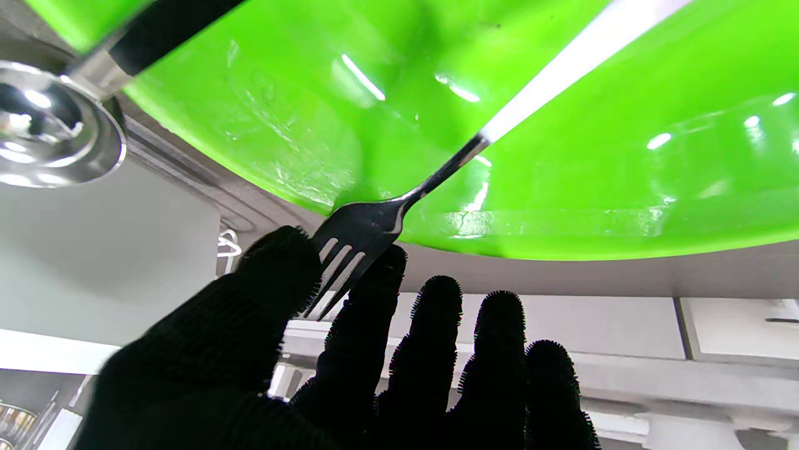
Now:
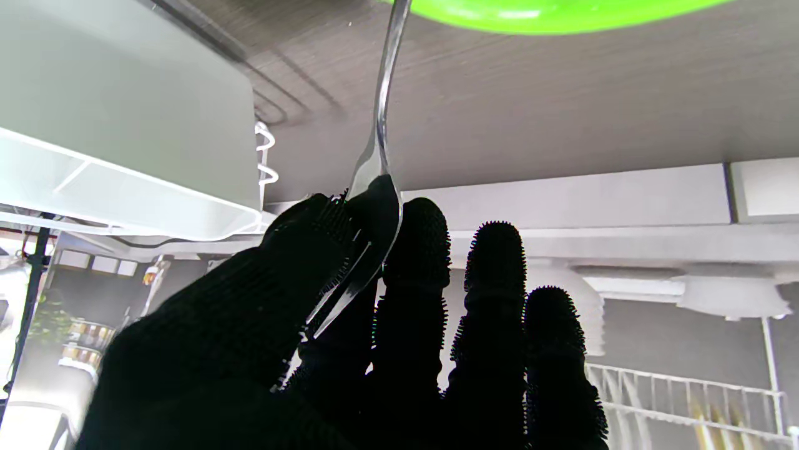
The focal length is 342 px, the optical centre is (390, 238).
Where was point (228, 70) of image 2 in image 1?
[196, 204]
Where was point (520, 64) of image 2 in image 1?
hidden
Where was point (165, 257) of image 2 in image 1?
hidden
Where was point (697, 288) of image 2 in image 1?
[661, 428]
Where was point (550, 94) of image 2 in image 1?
hidden
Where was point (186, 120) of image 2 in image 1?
[138, 267]
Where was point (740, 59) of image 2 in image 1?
hidden
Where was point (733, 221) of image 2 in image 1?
[688, 357]
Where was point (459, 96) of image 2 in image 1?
hidden
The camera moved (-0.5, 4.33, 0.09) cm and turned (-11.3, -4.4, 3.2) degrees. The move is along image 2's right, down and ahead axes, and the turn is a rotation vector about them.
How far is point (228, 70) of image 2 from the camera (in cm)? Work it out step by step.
Same point in image 1: (196, 204)
Lens distortion: small
With the camera's turn undone = (196, 204) rotated by (11.3, 4.4, -3.2) degrees = (220, 147)
Parallax in y = 147 - 70 = 77 px
Pixels from centre = 147 - 238 = -91 px
Depth = (focal length * move down - pixels from centre * move ahead) / parallax = (342 * 4.33 - (-91) * 0.09) / 77 = (1480.86 - (-8.19)) / 77 = 1489.05 / 77 = 19.3 cm
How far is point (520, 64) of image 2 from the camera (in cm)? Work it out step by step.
Same point in image 1: hidden, so can't triangulate
Depth by eye ~ 20.1 cm
